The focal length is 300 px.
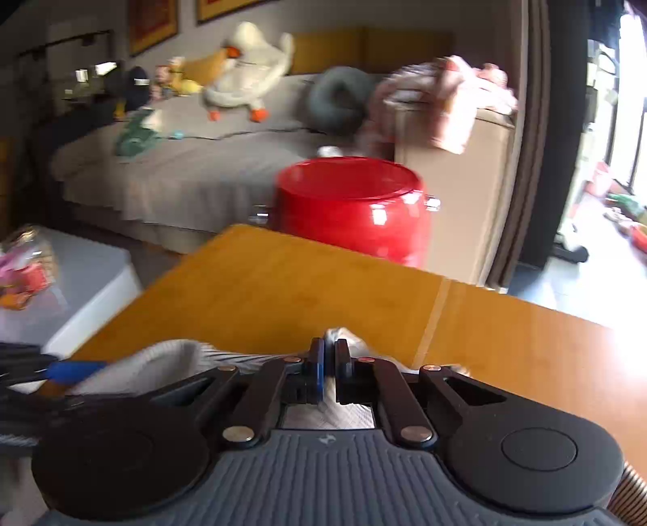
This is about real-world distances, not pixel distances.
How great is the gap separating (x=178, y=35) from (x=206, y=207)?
163.1 cm

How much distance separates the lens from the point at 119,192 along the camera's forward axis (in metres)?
1.133

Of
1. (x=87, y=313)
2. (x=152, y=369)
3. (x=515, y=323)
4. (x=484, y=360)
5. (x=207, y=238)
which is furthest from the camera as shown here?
(x=207, y=238)

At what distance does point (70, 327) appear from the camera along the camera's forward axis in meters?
0.414

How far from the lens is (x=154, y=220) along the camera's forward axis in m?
1.096

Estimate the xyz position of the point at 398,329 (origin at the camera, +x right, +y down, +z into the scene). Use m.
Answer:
(0.056, 0.043, 0.232)

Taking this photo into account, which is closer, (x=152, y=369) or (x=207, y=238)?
(x=152, y=369)

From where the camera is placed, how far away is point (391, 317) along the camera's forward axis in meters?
0.243

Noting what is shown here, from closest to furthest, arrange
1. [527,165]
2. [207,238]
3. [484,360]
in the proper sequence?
1. [484,360]
2. [527,165]
3. [207,238]

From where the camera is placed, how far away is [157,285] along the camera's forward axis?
27.9 centimetres

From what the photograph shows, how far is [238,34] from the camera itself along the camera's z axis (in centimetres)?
123.0

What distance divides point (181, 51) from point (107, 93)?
948 millimetres

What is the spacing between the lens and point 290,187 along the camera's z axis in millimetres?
396

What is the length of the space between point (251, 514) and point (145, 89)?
2523 mm

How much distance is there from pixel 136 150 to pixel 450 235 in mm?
1504

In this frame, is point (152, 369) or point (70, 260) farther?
point (70, 260)

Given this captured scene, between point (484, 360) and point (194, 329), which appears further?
point (194, 329)

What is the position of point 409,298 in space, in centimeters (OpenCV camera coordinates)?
(7.3, 2.1, 26.0)

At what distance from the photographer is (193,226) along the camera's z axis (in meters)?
1.008

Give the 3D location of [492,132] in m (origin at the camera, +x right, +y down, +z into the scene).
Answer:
(0.331, -0.287, 0.492)

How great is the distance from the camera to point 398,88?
22.51 inches

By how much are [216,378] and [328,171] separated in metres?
0.418

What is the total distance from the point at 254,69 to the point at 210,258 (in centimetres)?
133.1
